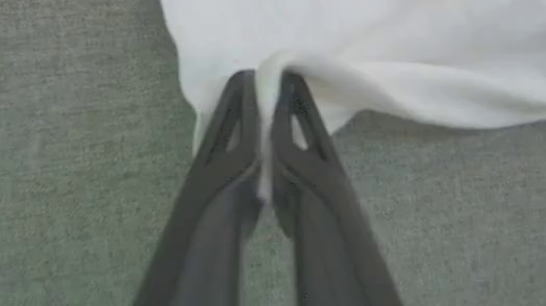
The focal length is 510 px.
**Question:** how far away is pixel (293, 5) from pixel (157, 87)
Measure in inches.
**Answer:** The distance separating pixel (157, 87) and pixel (293, 5) is roughly 1.6in.

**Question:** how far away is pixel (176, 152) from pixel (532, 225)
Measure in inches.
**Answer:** The distance separating pixel (532, 225) and pixel (176, 152) is roughly 4.0in.

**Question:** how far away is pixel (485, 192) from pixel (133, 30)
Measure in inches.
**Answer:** The distance separating pixel (133, 30) and pixel (485, 192) is roughly 4.1in.

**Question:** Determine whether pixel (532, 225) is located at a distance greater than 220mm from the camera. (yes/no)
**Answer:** no

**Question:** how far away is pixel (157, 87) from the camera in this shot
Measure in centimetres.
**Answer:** Measured from the camera, pixel (157, 87) is 12.8cm away.

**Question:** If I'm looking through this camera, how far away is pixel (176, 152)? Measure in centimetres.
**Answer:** In this image, the depth of pixel (176, 152) is roughly 12.9cm.

